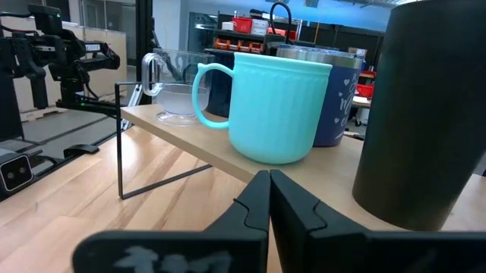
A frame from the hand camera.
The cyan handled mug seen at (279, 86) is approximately 11.4 centimeters in width.
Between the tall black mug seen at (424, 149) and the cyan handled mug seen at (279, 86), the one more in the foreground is the tall black mug.
